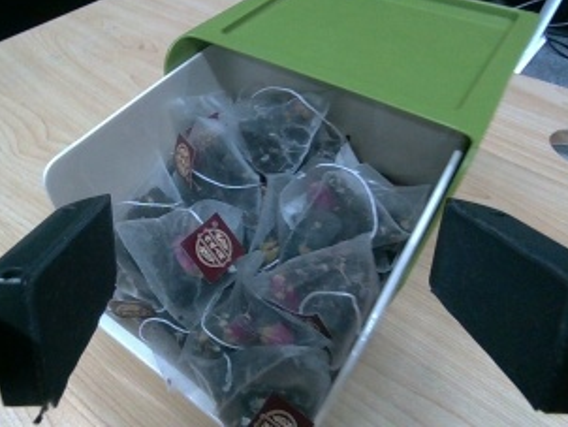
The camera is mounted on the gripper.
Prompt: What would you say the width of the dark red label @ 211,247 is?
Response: 1.9 centimetres

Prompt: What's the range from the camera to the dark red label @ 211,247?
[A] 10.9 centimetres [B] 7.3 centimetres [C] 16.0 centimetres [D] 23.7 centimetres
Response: C

